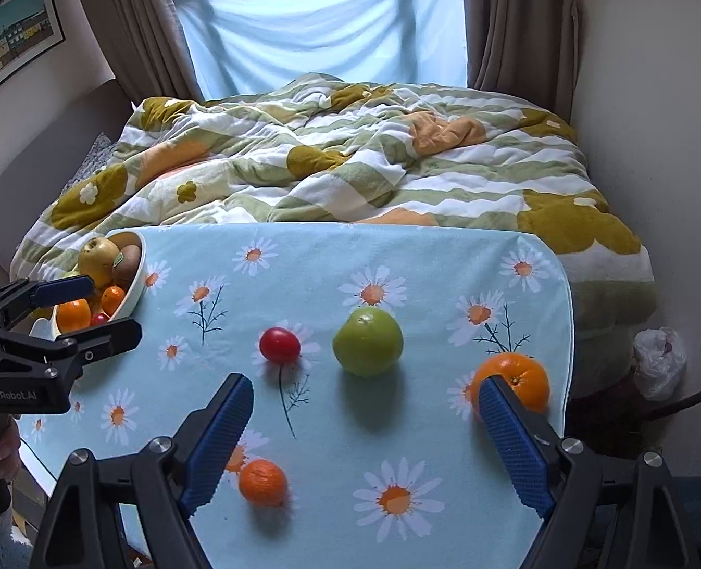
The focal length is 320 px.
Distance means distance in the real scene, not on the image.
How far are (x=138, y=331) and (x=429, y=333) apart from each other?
220 mm

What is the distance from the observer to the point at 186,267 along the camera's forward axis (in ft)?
1.191

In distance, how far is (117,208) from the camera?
82.6 cm

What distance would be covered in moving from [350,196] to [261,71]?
1.206 meters

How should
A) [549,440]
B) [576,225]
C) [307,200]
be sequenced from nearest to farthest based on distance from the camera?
[549,440] → [576,225] → [307,200]

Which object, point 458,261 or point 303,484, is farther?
point 458,261

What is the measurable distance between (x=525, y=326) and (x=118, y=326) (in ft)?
0.991

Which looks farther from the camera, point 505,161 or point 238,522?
point 505,161

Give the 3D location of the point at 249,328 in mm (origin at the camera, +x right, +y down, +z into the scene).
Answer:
(-97, 42, 296)

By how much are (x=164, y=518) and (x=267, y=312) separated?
262mm

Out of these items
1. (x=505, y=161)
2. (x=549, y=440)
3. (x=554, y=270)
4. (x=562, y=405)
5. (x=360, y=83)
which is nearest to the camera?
(x=549, y=440)

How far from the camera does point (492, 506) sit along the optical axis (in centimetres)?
17.2

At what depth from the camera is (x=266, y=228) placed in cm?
37.8

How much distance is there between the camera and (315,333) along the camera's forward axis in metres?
0.283

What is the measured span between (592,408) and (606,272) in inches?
15.20

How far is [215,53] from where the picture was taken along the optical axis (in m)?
1.206

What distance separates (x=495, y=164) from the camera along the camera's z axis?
69.2 centimetres

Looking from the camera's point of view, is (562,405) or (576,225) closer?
(562,405)

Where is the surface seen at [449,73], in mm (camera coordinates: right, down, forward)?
(436, -967, 1176)

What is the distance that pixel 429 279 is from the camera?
298mm

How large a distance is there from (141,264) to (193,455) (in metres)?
0.344

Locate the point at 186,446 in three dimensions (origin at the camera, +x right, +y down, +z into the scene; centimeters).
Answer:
(-4.6, 4.4, 7.2)

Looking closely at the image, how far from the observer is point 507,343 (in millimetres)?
247
